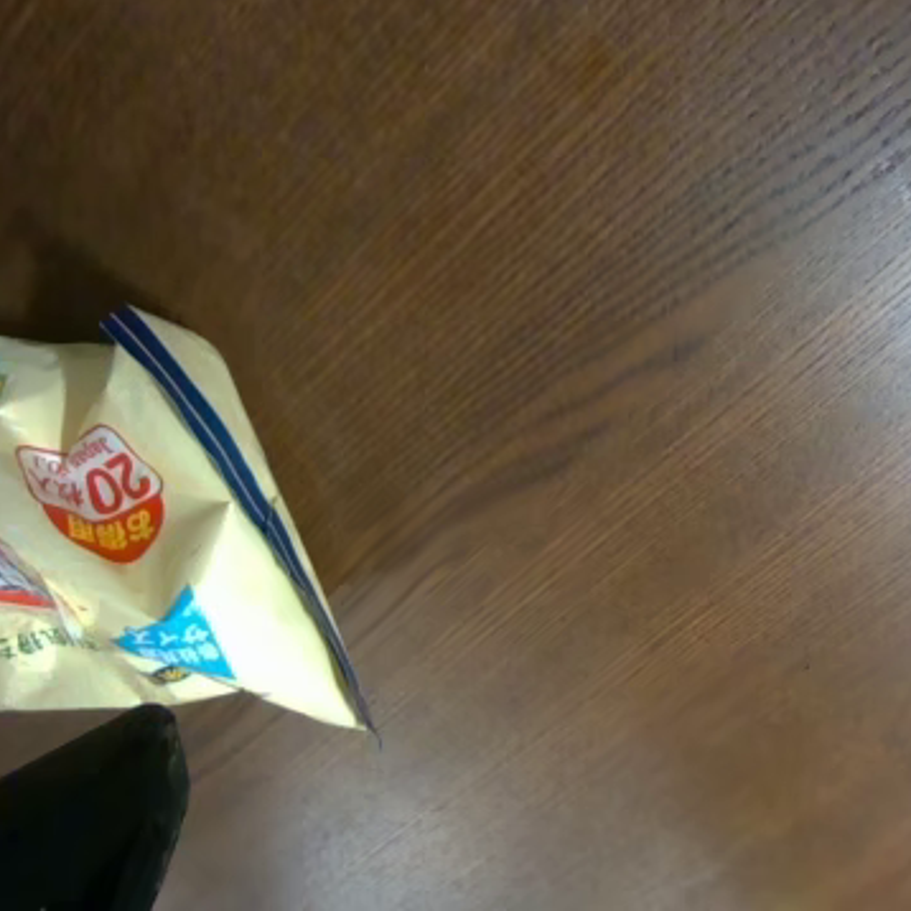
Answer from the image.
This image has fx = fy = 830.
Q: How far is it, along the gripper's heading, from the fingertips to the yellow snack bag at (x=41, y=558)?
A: Roughly 0.090 meters
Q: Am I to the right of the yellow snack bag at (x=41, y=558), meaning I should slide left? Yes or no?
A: Yes
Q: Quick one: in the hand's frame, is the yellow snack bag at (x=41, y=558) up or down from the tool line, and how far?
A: Down by 0.031 meters
